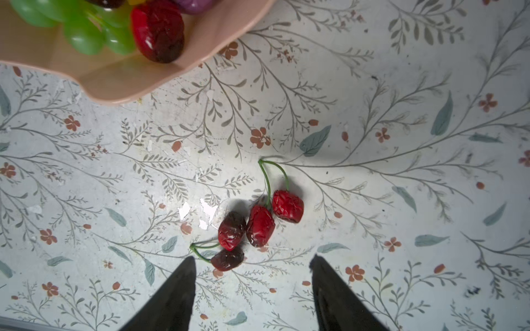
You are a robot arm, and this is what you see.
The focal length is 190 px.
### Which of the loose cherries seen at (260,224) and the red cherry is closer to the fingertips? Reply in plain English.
Closest is the loose cherries.

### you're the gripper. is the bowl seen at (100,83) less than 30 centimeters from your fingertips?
yep

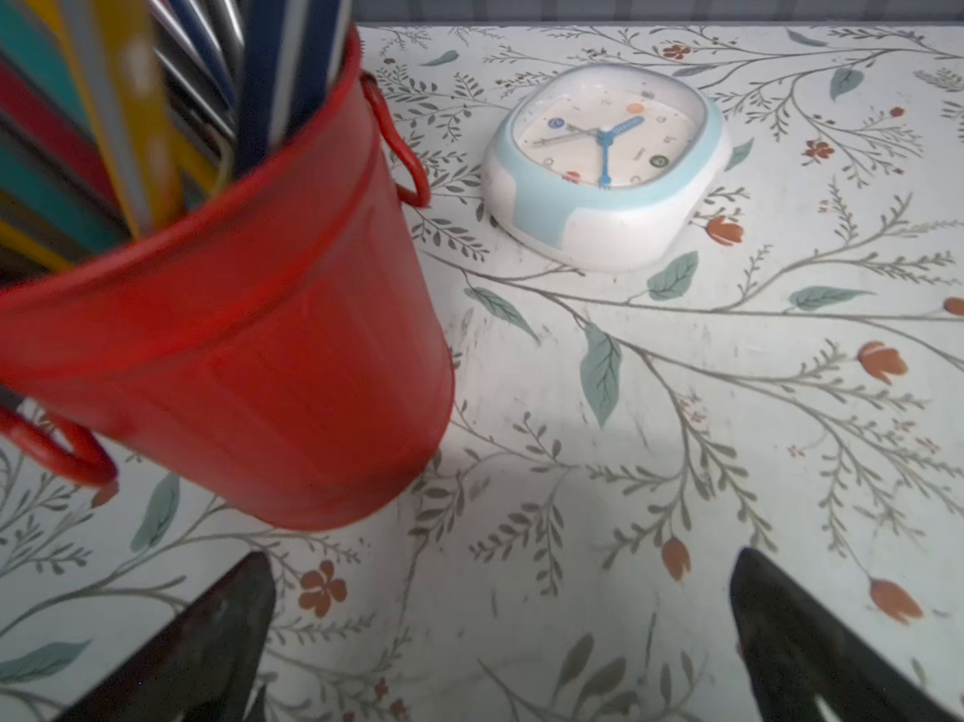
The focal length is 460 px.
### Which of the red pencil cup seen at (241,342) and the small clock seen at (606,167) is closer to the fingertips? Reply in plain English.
Closest is the red pencil cup.

